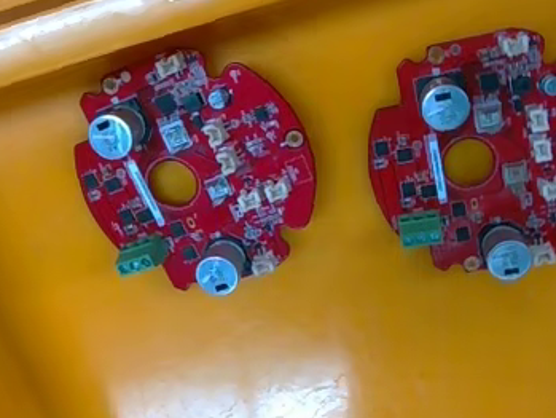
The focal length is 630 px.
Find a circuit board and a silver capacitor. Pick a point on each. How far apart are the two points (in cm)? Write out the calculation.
Circuit board: at (553, 145), depth ≈ 22.8 cm
Silver capacitor: at (505, 252), depth ≈ 23.0 cm
Offset across the image ≈ 4.3 cm
Depth offset = 23.0 - 22.8 = 0.2 cm
Distance = sqrt(offset across the image^2 + depth offset^2) = sqrt(4.3^2 + 0.2^2) = 4.3 cm
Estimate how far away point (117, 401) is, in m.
0.280
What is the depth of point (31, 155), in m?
0.243
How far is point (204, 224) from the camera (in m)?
0.243
